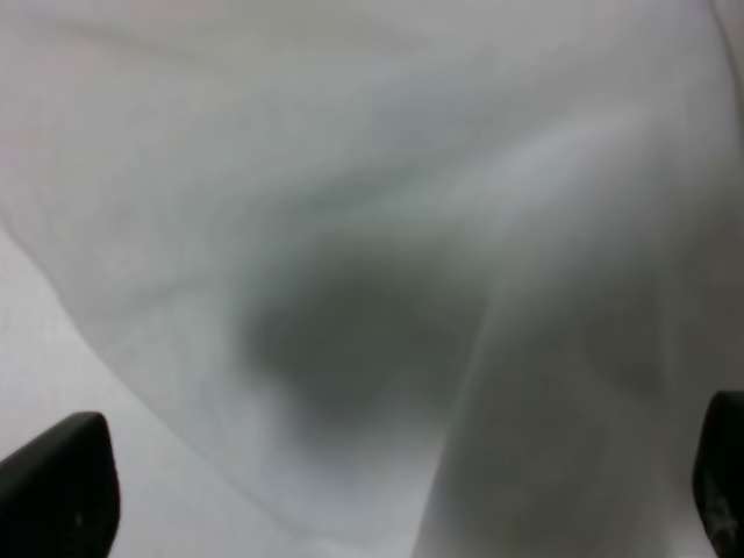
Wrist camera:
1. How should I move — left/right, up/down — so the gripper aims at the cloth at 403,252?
4mm right and 7mm up
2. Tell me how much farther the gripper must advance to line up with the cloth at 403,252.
82mm
